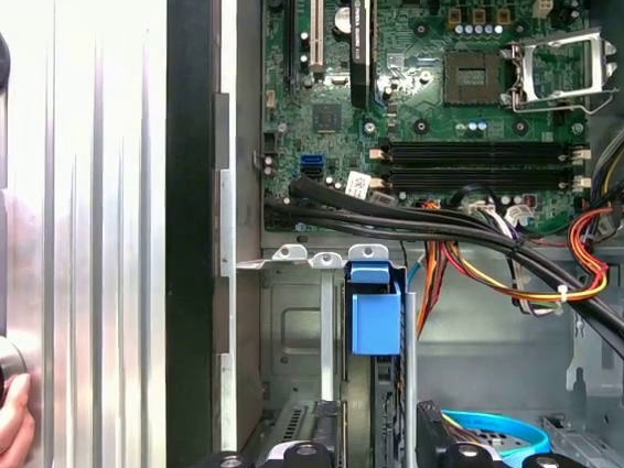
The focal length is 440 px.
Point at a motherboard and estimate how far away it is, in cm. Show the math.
Position in the image: (390, 72)
Endpoints: (264, 99), (570, 105)
Apparent span = √((570 - 264)² + (105 - 99)²) = 306 px
Real span ≈ 23.0 cm
Distance = focal length · real span / apparent span = 440 · 23.0 / 306 = 33.1 cm
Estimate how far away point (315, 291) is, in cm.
34.5
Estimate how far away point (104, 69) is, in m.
0.351
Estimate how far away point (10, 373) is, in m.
0.344
